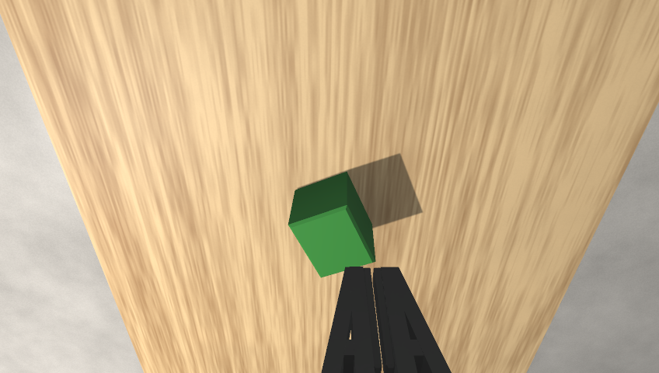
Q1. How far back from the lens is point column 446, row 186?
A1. Roughly 21.2 cm.

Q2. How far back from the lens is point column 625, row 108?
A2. Roughly 18.5 cm.

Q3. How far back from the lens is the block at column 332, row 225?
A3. Roughly 18.6 cm.

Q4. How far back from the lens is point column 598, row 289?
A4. Roughly 24.9 cm.

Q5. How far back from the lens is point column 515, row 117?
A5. Roughly 19.0 cm.

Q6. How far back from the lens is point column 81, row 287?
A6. Roughly 26.5 cm.

